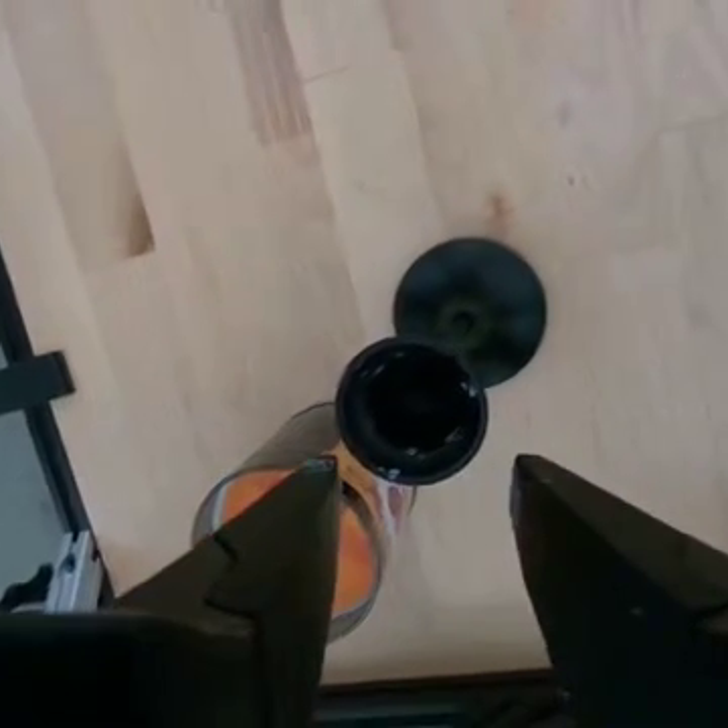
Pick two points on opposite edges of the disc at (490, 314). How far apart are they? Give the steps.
Actual size: about 6.5 cm
Edge pixels: (412, 266), (538, 343)
Apparent size = sqrt((538 - 412)^2 + (343 - 266)^2) = 148 px
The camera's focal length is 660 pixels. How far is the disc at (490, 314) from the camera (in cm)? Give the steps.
Distance = focal length * actual size / apparent size = 660 * 6.5 / 148 = 29.0 cm
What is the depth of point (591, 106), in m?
0.270
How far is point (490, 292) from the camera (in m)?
0.285
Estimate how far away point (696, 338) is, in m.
0.278
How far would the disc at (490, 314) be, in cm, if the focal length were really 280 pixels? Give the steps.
Distance = focal length * actual size / apparent size = 280 * 6.5 / 148 = 12.3 cm
